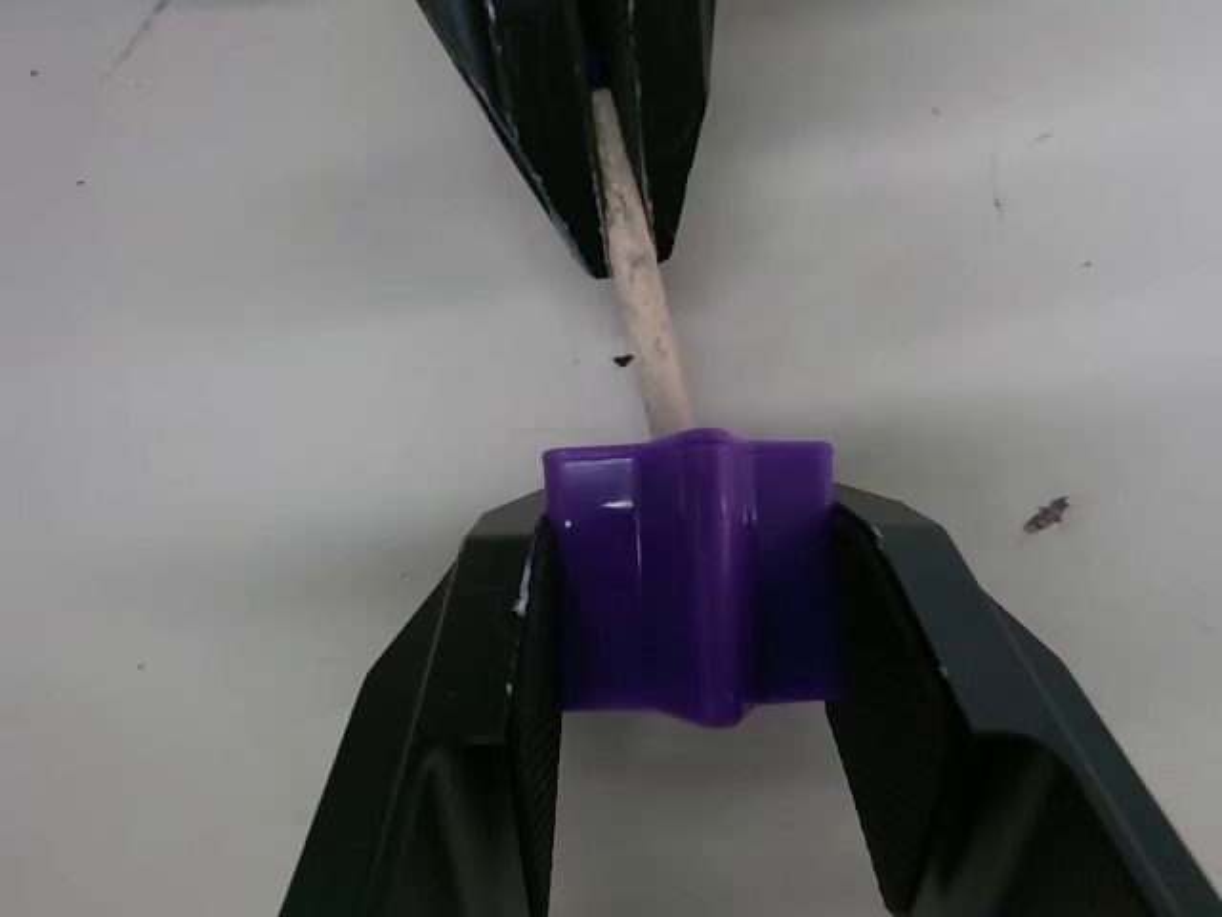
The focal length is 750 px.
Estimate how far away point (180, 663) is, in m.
0.098
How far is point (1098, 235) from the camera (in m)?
0.107
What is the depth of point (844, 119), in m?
0.109
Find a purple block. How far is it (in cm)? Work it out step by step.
Position in the image: (694, 533)
Endpoints: (687, 432), (693, 721)
Apparent size = sqrt((693 - 687)^2 + (721 - 432)^2) = 289 px
Real size ≈ 2.9 cm
Depth = focal length * real size / apparent size = 750 * 2.9 / 289 = 7.5 cm
